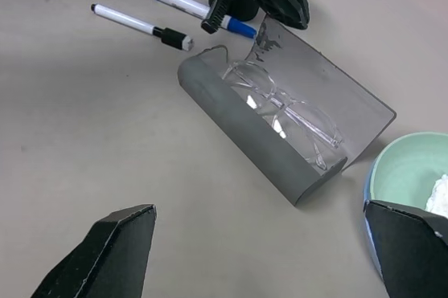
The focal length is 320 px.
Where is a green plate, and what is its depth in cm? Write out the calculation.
Location: (408, 167)
Edges: (427, 132), (427, 199)
Size in pixels = 199 - 132 = 67 px
Physical size ≈ 5.7 cm
Distance from the camera = focal length × physical size / size in pixels = 320 × 5.7 / 67 = 27.2 cm
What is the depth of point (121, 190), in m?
0.21
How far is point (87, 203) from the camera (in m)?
0.21
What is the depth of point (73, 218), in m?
0.20
